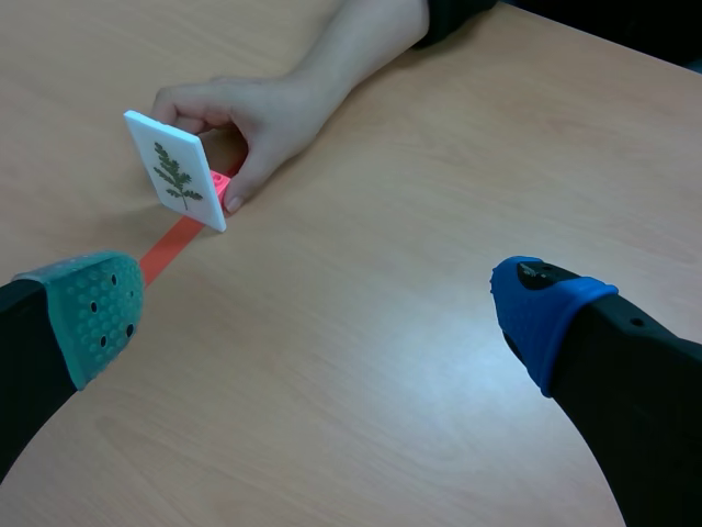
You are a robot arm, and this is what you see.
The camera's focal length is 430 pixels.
Estimate the camera's range to the card at column 176, row 171.
Answer: approximately 295 millimetres
please estimate depth for the spot at pixel column 581, row 82
Answer: approximately 481 millimetres
How far away does the spot at pixel column 269, row 124 sit from the point where this was shot?
Answer: approximately 326 millimetres
